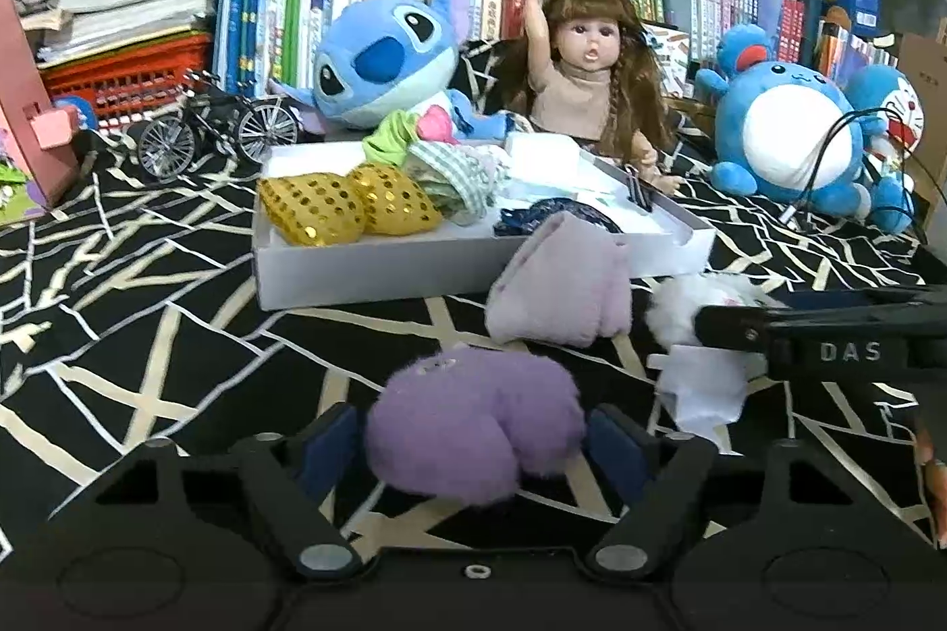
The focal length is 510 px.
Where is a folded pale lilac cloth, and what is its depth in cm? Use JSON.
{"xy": [561, 289], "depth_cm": 22.7}
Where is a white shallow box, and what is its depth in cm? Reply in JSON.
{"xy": [372, 268], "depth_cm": 26.0}
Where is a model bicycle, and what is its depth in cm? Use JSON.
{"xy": [217, 128], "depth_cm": 46.0}
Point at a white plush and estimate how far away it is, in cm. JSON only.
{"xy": [690, 296], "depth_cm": 23.0}
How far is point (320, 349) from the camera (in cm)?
23.1
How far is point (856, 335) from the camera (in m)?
0.13
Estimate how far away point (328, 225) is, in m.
0.29
